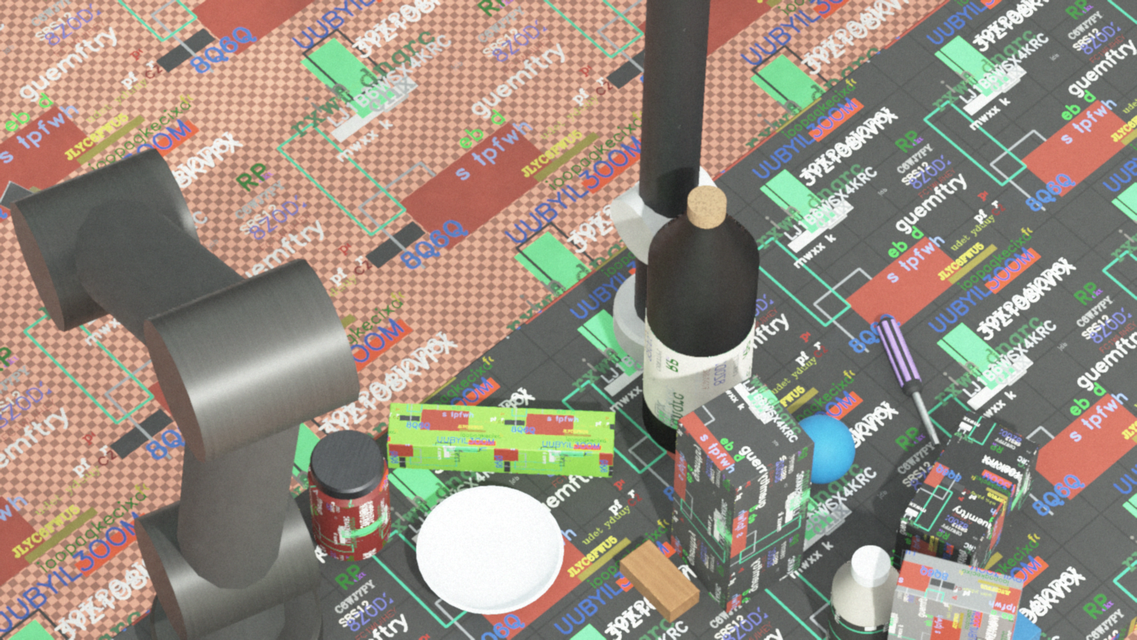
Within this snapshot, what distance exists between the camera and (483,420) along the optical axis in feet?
11.080

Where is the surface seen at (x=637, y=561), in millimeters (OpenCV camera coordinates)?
(56, 196, 3327)

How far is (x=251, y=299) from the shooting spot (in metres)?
2.740

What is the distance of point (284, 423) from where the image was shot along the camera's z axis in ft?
9.044

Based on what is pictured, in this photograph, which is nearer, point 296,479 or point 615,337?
point 615,337

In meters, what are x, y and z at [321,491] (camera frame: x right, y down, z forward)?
(-0.197, 0.137, 3.272)

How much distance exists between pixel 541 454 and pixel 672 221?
0.259 m

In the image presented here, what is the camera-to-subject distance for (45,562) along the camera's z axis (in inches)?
173.27

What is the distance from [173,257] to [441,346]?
1682 mm

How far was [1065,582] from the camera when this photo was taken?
334.1 centimetres

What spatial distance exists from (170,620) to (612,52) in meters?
1.689

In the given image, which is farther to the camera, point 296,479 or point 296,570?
point 296,479

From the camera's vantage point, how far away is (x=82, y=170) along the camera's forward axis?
4680mm

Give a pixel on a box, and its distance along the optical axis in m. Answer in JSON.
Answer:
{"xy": [741, 492], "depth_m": 3.168}

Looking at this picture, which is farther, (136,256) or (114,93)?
(114,93)

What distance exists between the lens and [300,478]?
14.630 feet

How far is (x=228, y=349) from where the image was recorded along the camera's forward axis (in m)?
2.720

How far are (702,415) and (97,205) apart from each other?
1.668ft
